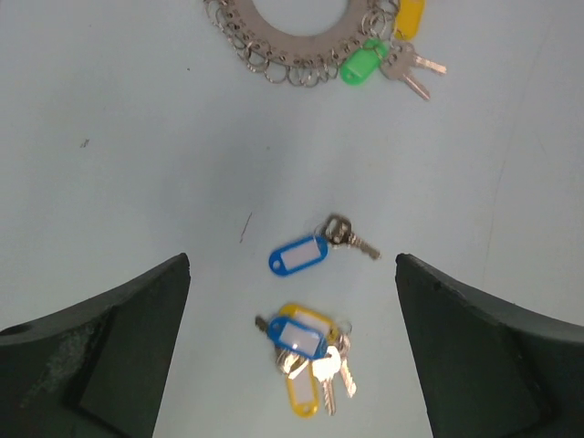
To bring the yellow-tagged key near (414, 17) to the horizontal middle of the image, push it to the left.
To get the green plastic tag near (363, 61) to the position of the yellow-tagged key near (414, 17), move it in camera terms 1.8 inches right, 1.6 inches up and 0.2 inches forward.
